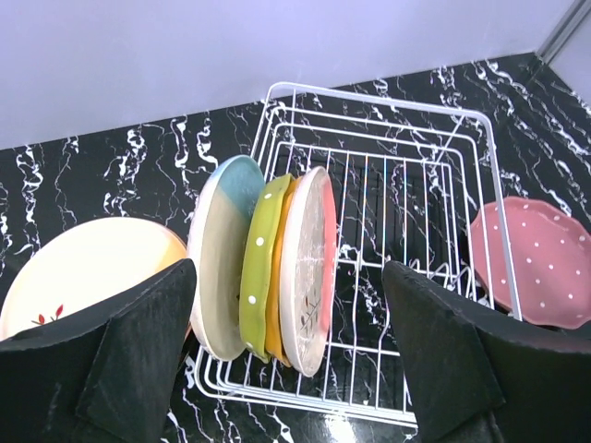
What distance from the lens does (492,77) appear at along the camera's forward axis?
2.335 feet

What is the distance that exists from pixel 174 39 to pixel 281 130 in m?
0.21

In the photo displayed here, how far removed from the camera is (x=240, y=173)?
361mm

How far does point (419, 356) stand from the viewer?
4.35 inches

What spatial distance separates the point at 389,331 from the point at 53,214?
0.49 metres

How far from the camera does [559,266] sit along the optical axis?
50.5 cm

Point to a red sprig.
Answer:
[59,311]

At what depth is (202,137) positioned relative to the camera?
0.59 metres

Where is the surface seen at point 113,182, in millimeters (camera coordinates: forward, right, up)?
(539, -277, 64)

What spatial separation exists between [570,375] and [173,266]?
11.8 centimetres

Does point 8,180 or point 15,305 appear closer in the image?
point 15,305

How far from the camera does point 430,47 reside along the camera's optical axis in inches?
26.14

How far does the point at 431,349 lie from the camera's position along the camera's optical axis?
0.333 feet

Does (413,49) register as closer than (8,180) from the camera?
No

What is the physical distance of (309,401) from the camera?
40.6 cm

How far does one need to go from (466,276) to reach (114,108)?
0.58 m

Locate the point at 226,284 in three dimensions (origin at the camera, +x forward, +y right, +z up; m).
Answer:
(0.328, -0.064, -0.054)

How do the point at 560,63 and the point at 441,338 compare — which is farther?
the point at 560,63
